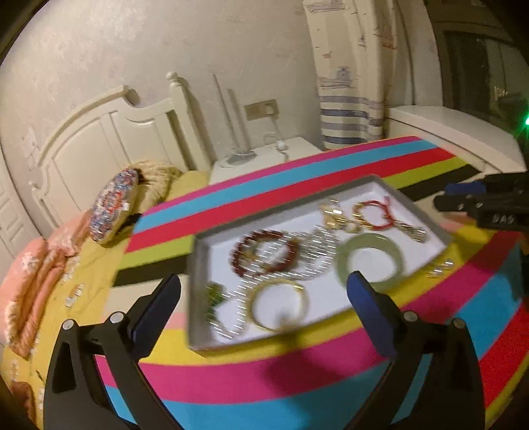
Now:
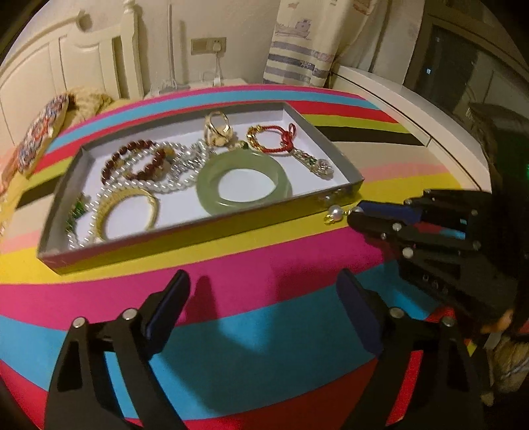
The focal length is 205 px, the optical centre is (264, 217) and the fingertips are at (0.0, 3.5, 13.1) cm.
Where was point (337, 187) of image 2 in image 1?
[437, 252]
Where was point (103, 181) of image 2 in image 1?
[239, 272]
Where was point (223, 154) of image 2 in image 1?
[347, 239]
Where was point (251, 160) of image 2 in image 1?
[369, 240]
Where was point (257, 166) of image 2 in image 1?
[374, 245]
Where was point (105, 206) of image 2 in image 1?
[250, 296]
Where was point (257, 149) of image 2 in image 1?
[368, 227]
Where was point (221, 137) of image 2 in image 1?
[338, 222]
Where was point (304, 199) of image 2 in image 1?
[419, 269]
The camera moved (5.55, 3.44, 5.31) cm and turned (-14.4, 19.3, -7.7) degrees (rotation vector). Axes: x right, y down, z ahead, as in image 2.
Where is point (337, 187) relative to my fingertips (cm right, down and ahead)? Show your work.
In image 1: (437, 252)
Lens distortion: too large to triangulate
Estimated depth ~ 15.1 cm
Right of the camera ~ 5.7 cm
Down from the camera ~ -2.4 cm
Offset = (right, down, depth) - fingertips = (5.7, -2.4, 15.1) - (0.0, 3.5, 13.1) = (5.7, -5.9, 2.0) cm
Between the fingers? no
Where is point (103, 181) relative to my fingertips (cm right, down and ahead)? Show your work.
In image 1: (239, 272)
Lens distortion: too large to triangulate
Estimated depth ~ 16.4 cm
Right of the camera ~ -16.9 cm
Down from the camera ~ -3.8 cm
Offset = (right, down, depth) - fingertips = (-16.9, -3.8, 16.4) - (0.0, 3.5, 13.1) = (-16.9, -7.3, 3.3) cm
Between the fingers? no
